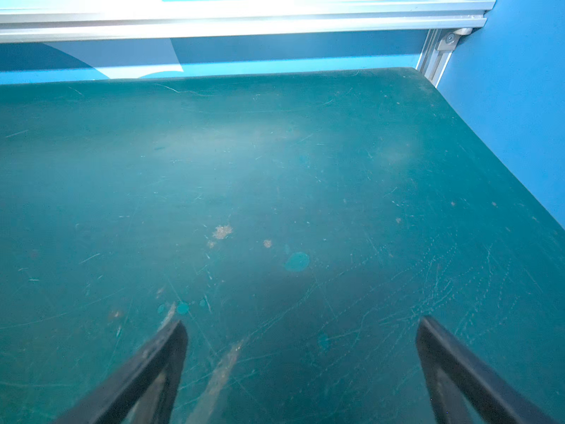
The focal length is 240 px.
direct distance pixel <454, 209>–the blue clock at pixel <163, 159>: no blue clock in this image
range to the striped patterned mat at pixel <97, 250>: no striped patterned mat in view
pixel <87, 389> to pixel <428, 80> straight line: 55.5 centimetres
green mat in view: yes
